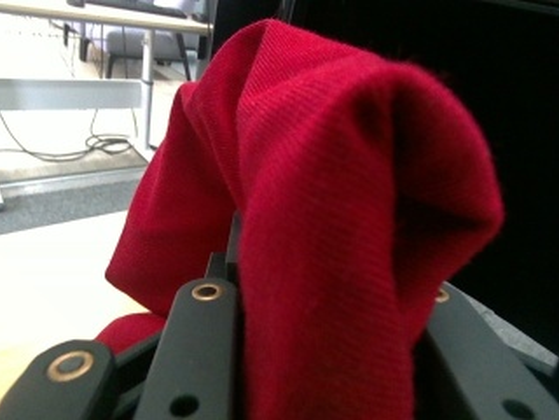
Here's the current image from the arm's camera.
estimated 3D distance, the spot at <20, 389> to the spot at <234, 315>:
35 millimetres
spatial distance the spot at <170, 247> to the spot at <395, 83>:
117 millimetres
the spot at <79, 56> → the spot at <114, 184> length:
2108 millimetres
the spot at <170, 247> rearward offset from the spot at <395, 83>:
96 millimetres
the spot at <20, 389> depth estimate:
53 millimetres
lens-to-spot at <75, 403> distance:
52 millimetres
